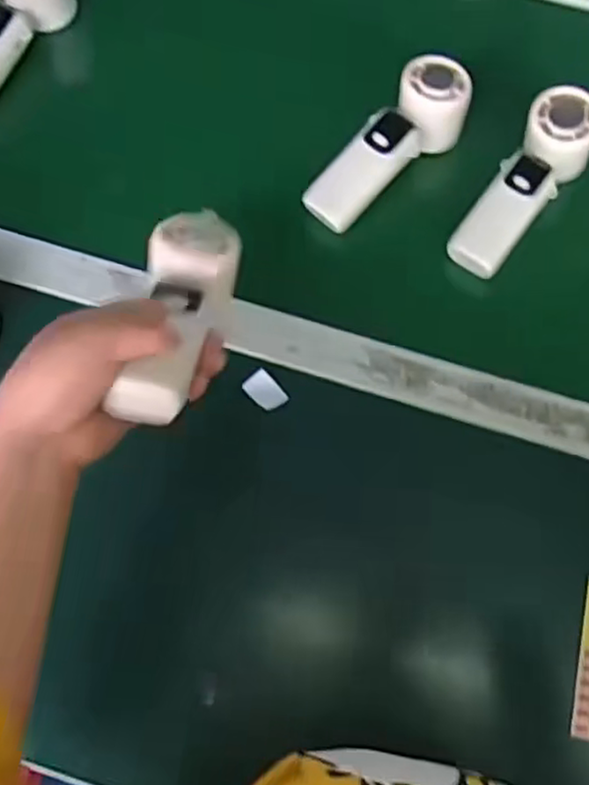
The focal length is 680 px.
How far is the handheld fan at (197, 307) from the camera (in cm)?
42.1
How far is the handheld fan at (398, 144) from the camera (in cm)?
54.8
